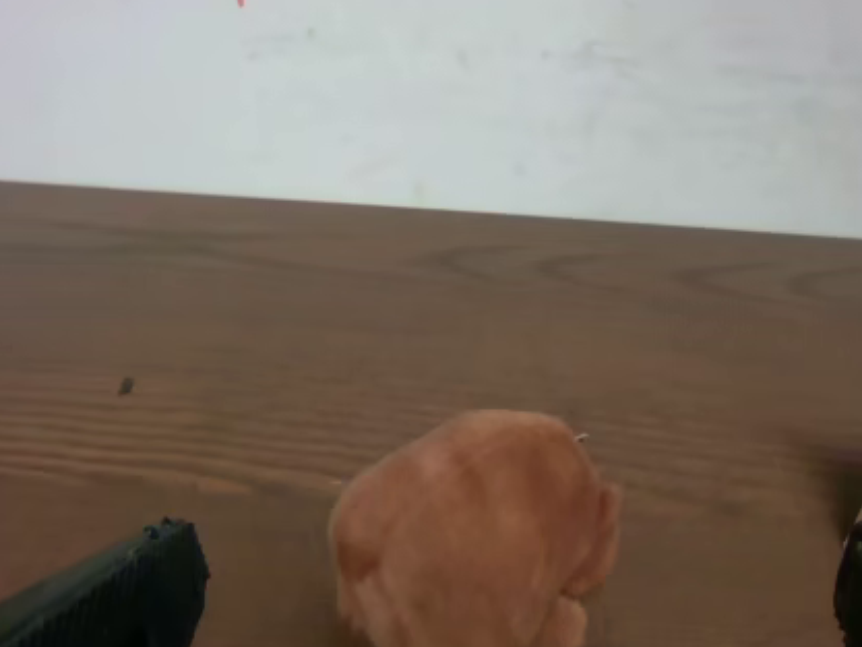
The plush toy near <472, 528> sits 12.3 centimeters from the gripper's fingertips.
